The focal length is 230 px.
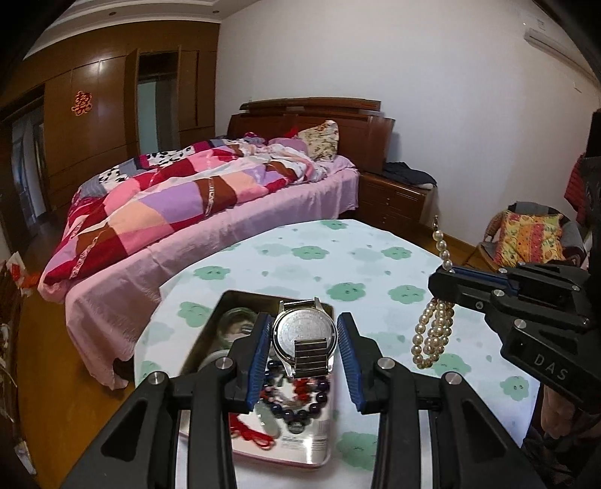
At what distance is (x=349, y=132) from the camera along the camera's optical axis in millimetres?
1651

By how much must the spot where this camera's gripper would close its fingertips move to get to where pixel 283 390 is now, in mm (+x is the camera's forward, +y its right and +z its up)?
(96, -22, -110)

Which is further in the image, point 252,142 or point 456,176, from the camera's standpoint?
point 252,142

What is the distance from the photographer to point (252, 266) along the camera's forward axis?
1.343 ft

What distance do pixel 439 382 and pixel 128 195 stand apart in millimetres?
1162

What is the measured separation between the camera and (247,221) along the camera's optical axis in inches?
39.18

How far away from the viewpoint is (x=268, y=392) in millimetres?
213

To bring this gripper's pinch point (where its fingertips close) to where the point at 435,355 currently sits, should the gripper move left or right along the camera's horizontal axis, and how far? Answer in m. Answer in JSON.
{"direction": "right", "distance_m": 0.083}

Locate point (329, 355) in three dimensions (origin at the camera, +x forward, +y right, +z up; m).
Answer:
(0.106, 0.013, -0.047)

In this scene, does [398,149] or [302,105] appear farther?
[302,105]

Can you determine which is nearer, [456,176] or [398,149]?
[456,176]

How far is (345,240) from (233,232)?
1.979 feet

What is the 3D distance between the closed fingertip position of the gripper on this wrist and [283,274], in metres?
0.270

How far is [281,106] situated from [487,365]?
2.591 metres

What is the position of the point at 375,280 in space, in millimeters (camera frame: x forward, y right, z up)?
(393, 127, -37)

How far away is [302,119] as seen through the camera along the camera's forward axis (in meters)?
1.886

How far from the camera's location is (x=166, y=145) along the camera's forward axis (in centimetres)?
281.1

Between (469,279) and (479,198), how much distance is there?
1894mm

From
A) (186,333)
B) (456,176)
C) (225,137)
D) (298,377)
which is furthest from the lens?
(225,137)

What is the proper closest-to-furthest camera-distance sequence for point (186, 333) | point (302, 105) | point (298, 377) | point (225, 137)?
1. point (298, 377)
2. point (186, 333)
3. point (302, 105)
4. point (225, 137)

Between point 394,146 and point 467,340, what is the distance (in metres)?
1.852

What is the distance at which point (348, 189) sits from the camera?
5.156 ft

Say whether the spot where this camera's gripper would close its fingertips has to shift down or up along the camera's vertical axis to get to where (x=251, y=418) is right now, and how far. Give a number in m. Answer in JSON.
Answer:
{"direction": "down", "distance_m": 0.128}

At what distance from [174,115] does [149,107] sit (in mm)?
893

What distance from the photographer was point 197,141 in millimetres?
2872

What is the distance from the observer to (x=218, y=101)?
9.028 ft

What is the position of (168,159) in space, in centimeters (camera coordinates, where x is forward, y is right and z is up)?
(163.4, -117.0, 86.8)
